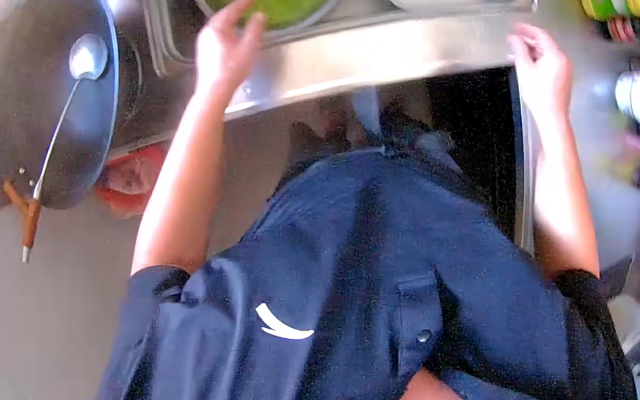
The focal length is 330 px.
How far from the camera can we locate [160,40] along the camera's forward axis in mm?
506

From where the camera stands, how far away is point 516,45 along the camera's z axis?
335 millimetres

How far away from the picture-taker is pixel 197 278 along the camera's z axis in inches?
9.08

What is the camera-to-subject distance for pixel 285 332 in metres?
0.18

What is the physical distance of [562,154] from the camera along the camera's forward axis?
326mm

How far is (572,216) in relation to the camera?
1.048 feet

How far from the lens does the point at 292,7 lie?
2.067 feet
